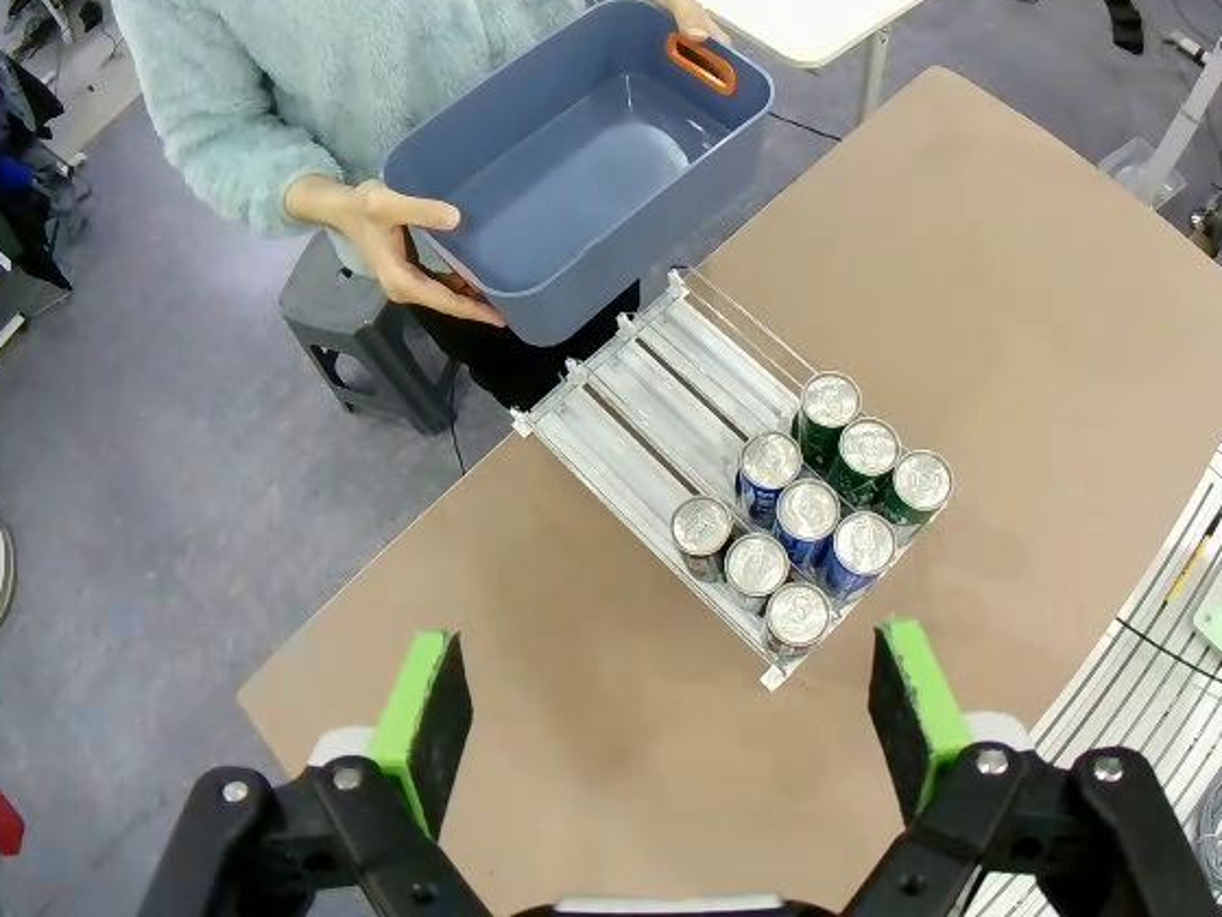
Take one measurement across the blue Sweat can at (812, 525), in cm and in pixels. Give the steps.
Actual size ~ 4.7 cm
Edges: (778, 510), (832, 534)
Size in the image = sqrt((832 - 778)**2 + (534 - 510)**2) = 59 px
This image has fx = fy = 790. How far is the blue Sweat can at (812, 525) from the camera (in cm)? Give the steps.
Depth = focal length * actual size / size in the image = 790 * 4.7 / 59 = 62.9 cm
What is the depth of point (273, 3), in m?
0.517
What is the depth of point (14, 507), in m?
1.767
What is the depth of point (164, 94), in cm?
54.4
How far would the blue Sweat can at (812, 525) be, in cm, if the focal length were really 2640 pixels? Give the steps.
Depth = focal length * actual size / size in the image = 2640 * 4.7 / 59 = 210.3 cm
